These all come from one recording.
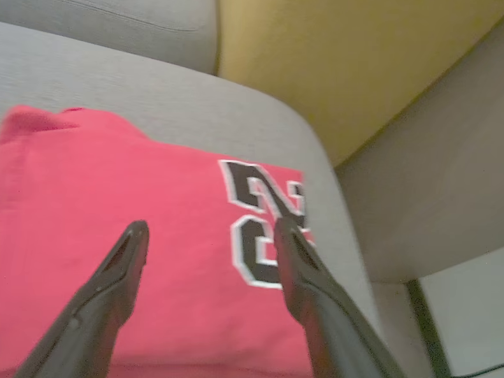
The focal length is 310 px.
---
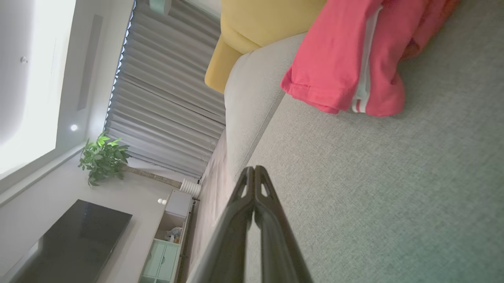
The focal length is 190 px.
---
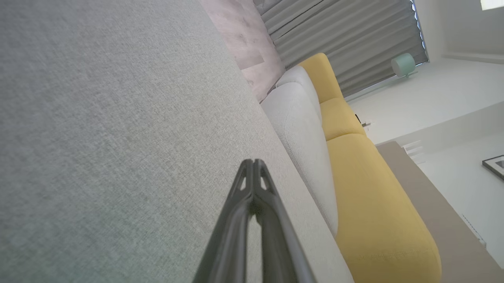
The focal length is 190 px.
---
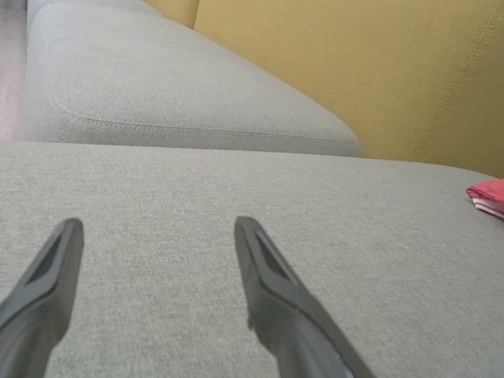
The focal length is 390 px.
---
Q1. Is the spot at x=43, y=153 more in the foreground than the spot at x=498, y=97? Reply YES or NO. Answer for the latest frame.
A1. YES.

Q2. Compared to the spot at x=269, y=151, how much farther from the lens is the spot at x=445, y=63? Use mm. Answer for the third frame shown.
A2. 2163

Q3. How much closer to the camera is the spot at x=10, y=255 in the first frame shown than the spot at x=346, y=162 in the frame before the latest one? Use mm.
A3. 1143

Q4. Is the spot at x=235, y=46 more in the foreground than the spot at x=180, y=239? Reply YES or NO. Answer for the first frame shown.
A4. NO.

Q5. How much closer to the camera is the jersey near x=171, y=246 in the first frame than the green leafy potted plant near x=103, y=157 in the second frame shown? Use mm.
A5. 2731

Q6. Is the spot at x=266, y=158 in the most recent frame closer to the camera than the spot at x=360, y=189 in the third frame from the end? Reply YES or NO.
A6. NO.

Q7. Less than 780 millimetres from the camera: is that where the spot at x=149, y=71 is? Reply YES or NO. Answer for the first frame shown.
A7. YES.

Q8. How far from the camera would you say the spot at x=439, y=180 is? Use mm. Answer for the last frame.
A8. 492

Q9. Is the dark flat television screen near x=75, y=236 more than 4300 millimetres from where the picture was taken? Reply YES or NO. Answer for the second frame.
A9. NO.

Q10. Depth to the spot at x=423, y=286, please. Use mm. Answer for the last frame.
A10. 256

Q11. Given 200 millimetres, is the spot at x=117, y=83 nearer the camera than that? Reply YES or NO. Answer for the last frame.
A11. NO.

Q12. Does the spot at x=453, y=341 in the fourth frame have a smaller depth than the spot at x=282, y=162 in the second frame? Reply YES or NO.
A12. YES.

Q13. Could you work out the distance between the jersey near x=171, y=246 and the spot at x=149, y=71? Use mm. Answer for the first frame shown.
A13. 252

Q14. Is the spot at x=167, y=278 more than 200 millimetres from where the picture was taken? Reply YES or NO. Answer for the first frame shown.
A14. NO.

